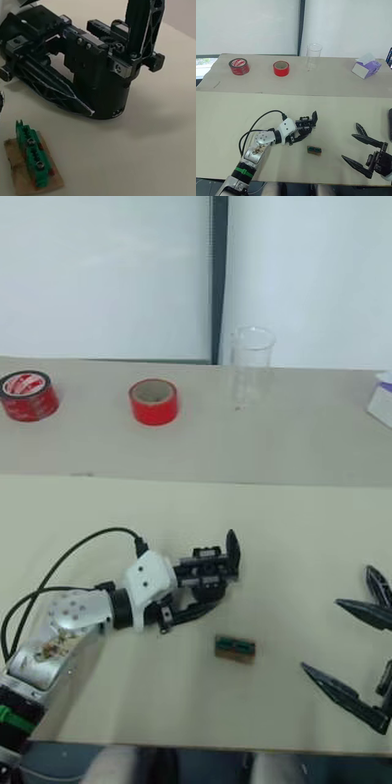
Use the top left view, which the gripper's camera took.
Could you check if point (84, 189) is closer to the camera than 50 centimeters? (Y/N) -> Y
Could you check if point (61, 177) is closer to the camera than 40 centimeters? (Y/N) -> Y
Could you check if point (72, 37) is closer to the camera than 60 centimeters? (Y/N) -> Y
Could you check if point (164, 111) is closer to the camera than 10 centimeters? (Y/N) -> N
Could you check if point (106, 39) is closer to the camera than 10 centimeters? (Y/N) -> N
